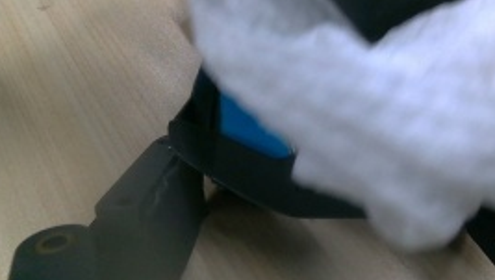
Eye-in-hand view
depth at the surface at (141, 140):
4.8 inches
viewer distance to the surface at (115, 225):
2.6 inches
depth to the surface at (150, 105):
5.0 inches
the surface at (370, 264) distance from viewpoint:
3.8 inches
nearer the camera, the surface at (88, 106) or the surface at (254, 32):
the surface at (254, 32)
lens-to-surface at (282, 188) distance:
2.9 inches
